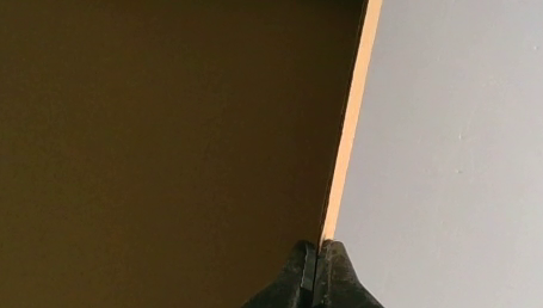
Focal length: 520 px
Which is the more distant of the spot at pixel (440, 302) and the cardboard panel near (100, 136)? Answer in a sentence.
Checking the spot at pixel (440, 302) against the cardboard panel near (100, 136), the farther from the camera turns out to be the spot at pixel (440, 302).
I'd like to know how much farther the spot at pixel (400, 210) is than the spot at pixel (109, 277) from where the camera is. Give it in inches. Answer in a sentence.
The range offset of the spot at pixel (400, 210) beyond the spot at pixel (109, 277) is 15.7 in.
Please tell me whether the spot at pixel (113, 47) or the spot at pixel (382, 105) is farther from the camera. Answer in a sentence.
Comparing how far the spot at pixel (113, 47) and the spot at pixel (382, 105) are from the camera, the farther is the spot at pixel (382, 105).
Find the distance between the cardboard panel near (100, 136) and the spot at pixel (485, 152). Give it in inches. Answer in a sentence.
The vector from the cardboard panel near (100, 136) to the spot at pixel (485, 152) has a length of 19.0 in.
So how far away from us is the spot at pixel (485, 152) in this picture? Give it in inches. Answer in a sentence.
The estimated depth of the spot at pixel (485, 152) from the camera is 22.6 in.
